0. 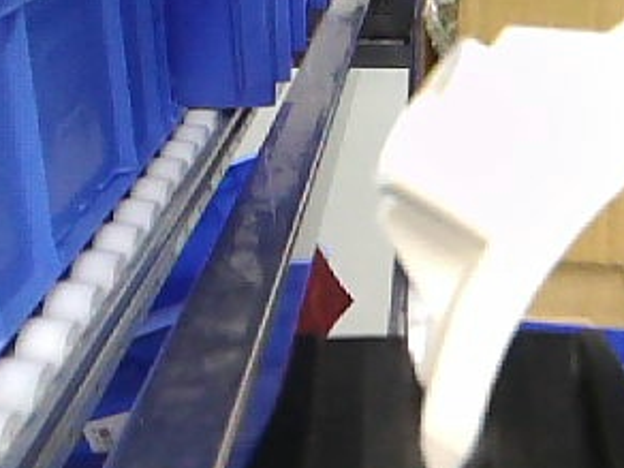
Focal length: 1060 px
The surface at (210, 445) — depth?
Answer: Its depth is about 40.1 centimetres.
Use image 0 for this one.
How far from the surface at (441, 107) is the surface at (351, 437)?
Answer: Around 3.5 centimetres, point to point.
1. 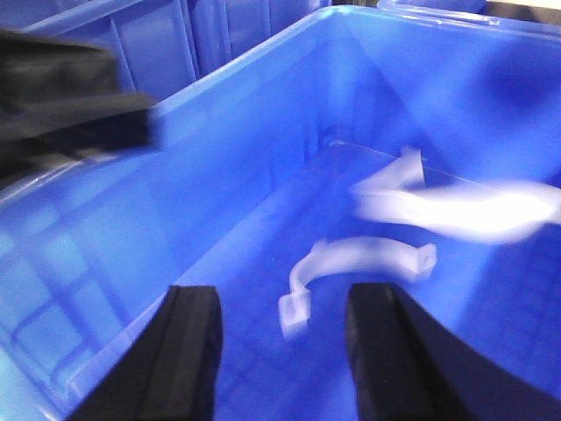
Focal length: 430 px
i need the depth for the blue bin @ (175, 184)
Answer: Approximately 35.0 centimetres.
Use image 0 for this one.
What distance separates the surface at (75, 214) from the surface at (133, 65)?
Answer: Around 12.5 centimetres, point to point.
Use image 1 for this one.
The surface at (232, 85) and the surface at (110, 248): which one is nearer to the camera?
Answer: The surface at (110, 248) is the nearer one.
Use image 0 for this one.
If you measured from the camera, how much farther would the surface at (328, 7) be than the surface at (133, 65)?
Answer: Estimated 34.5 centimetres.
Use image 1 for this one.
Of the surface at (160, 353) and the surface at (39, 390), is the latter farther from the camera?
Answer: Yes.
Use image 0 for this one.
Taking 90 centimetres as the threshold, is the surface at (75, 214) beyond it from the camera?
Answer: No.
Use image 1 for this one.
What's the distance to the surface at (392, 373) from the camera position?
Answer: Its depth is about 8.0 centimetres.
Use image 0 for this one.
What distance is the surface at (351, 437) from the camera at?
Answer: Close to 9.5 centimetres.
